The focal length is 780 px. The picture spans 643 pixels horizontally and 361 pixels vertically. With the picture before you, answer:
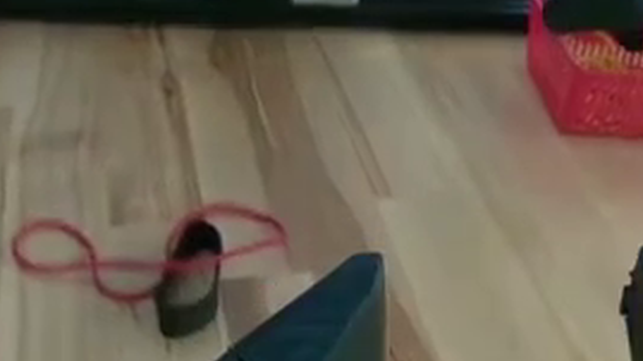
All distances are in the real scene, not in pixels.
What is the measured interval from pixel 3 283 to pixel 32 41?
190 mm

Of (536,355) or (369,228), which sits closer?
(536,355)

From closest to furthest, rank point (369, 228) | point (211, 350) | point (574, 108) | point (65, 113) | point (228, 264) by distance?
point (211, 350)
point (228, 264)
point (369, 228)
point (65, 113)
point (574, 108)

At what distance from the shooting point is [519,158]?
1.532 ft

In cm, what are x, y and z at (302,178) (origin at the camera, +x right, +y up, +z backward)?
(-0.9, 0.2, -42.6)

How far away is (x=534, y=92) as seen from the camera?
53.0cm

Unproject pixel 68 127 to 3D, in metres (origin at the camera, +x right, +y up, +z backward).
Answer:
(-0.130, 0.028, -0.430)

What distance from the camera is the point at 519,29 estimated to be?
1.947 ft

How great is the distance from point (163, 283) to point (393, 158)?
0.536ft

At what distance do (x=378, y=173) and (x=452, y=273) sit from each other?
3.13 inches

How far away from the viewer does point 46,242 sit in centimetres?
36.7

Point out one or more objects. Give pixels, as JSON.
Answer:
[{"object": "short black band", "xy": [192, 290]}]

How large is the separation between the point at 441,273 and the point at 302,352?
31.8cm

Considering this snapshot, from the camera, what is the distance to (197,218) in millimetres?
388

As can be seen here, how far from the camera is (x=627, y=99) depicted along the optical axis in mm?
471

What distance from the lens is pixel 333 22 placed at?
1.807ft

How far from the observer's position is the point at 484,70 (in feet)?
1.779

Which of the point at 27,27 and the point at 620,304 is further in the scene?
the point at 27,27
